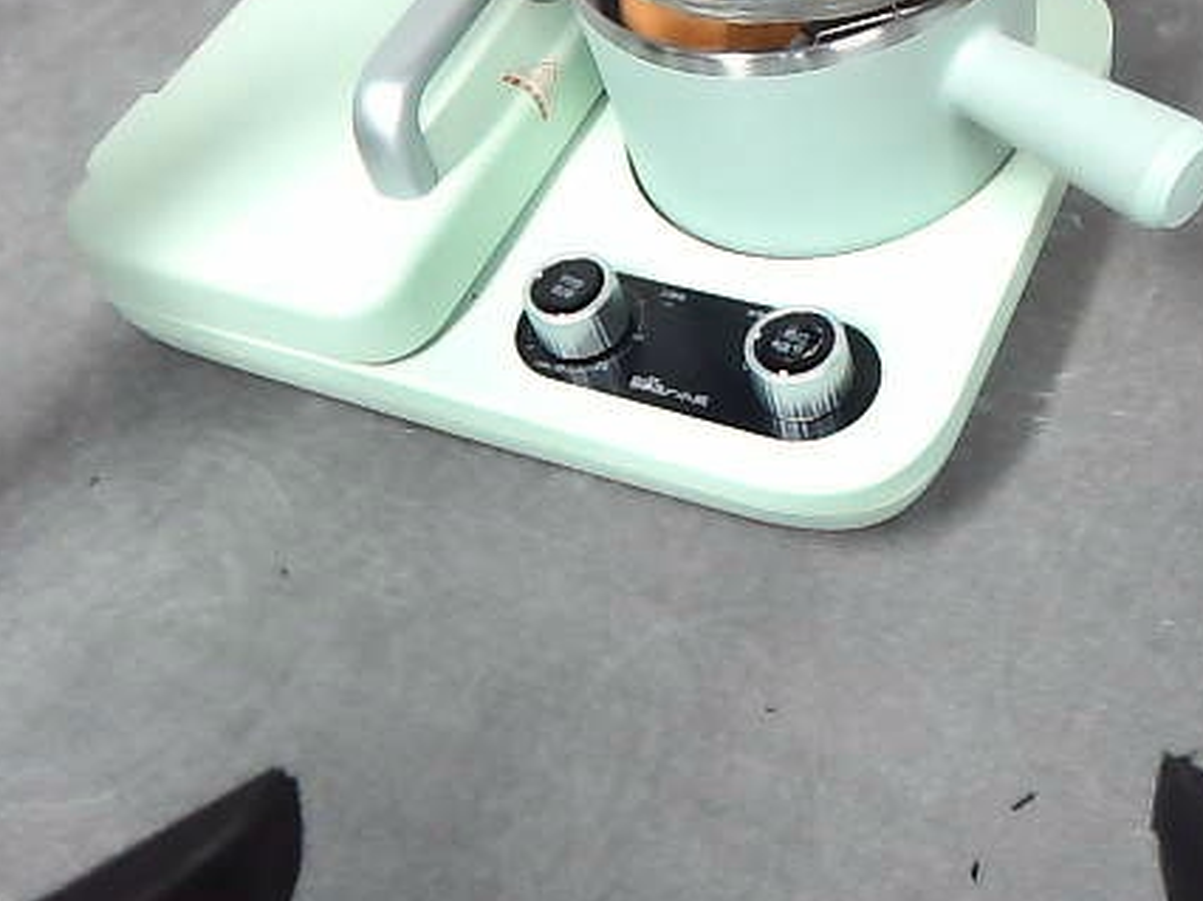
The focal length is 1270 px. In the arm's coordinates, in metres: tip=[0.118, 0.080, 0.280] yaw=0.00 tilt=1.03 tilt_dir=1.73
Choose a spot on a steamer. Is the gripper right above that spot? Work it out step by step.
Steamer: at (828, 114)
Where the gripper would land: below the image
Offset right in the image: about -0.002 m
Offset up in the image: about 0.279 m
Image right, in the arm's axes = (cos(yaw), sin(yaw)) = (cos(0.00), sin(0.00)) = (1.000, 0.000)
Image up, in the arm's axes = (-sin(yaw), cos(yaw)) = (0.000, 1.000)
Move = offset right * image right + offset up * image up = -0.002 * (1.000, 0.000) + 0.279 * (0.000, 1.000) = (-0.002, 0.279) m
Goal = tip + move = (0.118, 0.080) + (-0.002, 0.279) = (0.116, 0.359) m
Length of the move = sqrt((-0.002)^2 + 0.279^2) = 0.279 m
Lined up (within 0.02 m)? 0.279 >= 0.02, so no
